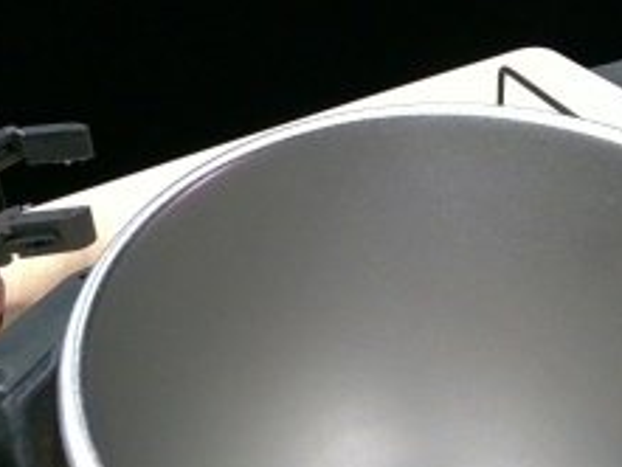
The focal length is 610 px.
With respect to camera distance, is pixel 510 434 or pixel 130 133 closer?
pixel 510 434

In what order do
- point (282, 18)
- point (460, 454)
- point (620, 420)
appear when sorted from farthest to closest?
point (282, 18) → point (460, 454) → point (620, 420)

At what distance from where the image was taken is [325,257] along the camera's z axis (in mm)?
97

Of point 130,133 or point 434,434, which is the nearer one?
point 434,434

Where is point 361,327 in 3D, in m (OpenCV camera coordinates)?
(0.009, 0.016, 0.102)

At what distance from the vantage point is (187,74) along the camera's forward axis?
3.651ft

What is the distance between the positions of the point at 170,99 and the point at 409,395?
3.567 ft

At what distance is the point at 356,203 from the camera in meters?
0.10

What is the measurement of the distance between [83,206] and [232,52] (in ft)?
2.79

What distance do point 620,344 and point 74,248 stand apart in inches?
11.87

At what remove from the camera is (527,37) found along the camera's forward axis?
1405 mm

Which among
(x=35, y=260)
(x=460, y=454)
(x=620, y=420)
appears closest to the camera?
(x=620, y=420)

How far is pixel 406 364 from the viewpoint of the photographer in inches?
4.16

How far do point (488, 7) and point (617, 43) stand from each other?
469mm

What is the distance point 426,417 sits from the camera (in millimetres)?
109

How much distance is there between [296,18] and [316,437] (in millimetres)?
1122

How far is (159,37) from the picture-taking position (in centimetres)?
105.9

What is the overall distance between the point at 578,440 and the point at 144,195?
462 mm

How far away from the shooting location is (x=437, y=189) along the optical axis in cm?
9.5

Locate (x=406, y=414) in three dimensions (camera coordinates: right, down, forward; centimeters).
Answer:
(1.7, 3.3, 10.9)

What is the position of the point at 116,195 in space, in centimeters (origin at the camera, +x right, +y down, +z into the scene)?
(-16.1, -3.2, 52.2)

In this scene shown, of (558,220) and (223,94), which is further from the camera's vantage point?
(223,94)

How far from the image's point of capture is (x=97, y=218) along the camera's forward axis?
500mm
